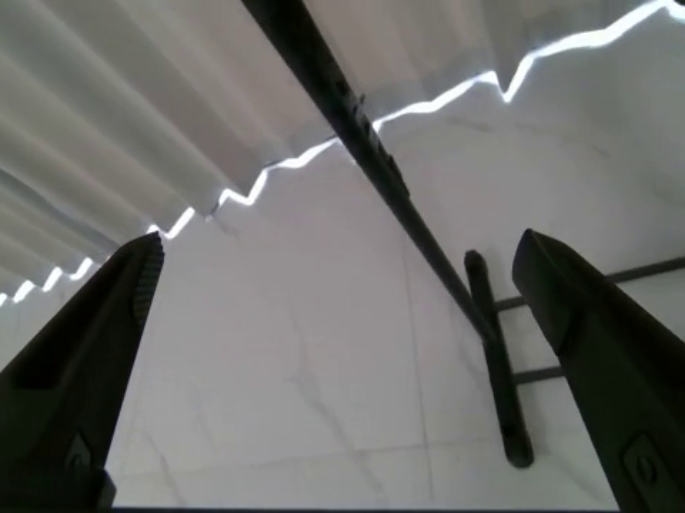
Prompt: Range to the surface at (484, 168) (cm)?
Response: 108.6 cm

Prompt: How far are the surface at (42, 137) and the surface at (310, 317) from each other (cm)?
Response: 88.8 cm

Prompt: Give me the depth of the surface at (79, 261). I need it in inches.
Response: 64.9 in

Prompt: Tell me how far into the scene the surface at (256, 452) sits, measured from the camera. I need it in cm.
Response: 98.5 cm

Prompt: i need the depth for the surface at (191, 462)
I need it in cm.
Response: 105.0 cm

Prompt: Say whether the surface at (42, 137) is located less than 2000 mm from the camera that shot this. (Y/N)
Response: Y

